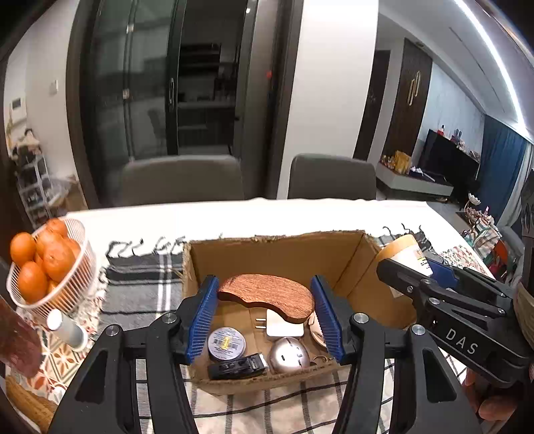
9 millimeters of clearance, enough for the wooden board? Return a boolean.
False
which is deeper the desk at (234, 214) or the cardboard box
The desk
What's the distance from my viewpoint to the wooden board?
~108 millimeters
